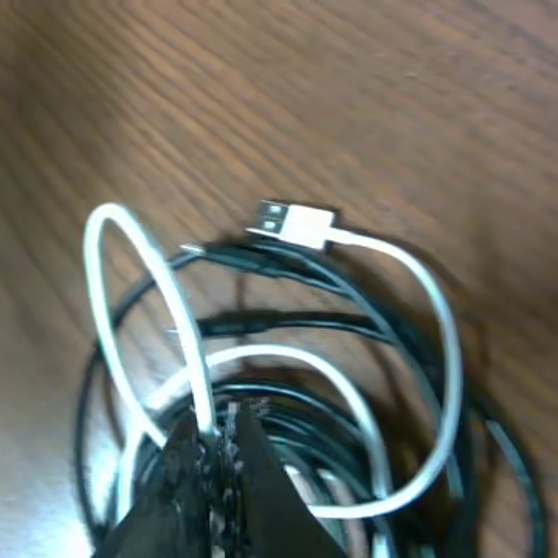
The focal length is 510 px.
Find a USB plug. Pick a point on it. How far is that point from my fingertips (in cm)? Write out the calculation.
Where the fingertips would meet: at (206, 461), depth ≈ 9.5 cm
USB plug: at (296, 223), depth ≈ 17.0 cm
Forward = object depth − fingertip depth = 17.0 − 9.5 = 7.5 cm
Right of the fingertips ≈ 3.0 cm
Down from the fingertips ≈ -5.3 cm
Straight-line distance = √(forward² + right² + down²) = √(7.5² + 3.0² + (-5.3)²) = 9.7 cm
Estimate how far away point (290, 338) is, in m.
0.169
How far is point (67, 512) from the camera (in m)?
0.194
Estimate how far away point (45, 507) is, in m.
0.198
